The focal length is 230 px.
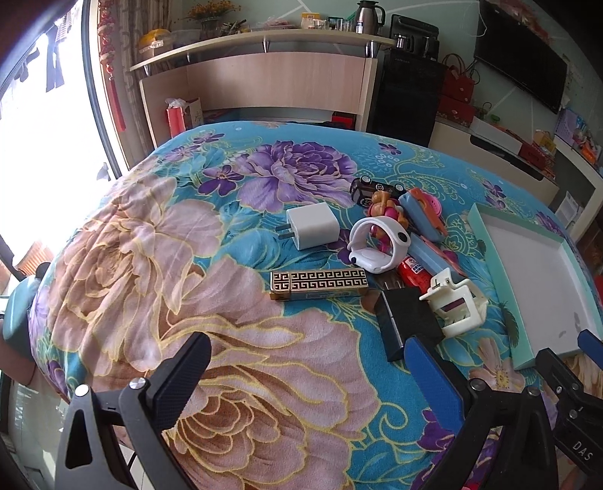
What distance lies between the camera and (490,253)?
210 mm

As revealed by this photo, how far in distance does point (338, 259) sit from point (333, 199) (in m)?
0.099

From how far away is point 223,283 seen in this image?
194 millimetres

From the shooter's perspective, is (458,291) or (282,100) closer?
(458,291)

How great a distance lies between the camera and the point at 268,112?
1.523 m

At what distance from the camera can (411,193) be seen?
23.4 centimetres

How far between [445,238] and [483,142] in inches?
56.09

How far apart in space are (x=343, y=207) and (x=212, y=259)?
16.1cm

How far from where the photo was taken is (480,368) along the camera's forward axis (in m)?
0.137

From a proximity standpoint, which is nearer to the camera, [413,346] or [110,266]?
[413,346]

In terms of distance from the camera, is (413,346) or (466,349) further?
(466,349)

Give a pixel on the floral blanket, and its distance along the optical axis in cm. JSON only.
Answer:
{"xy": [234, 378], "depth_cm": 14.1}

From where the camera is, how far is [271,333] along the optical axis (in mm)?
167

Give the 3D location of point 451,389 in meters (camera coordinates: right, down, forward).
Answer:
(0.053, 0.050, 0.058)

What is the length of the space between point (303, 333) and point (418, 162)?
1.229 ft

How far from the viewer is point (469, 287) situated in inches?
5.60

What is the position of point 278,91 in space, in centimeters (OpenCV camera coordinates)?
(-15.0, -99.4, 125.6)

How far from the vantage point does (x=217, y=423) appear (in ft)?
0.383
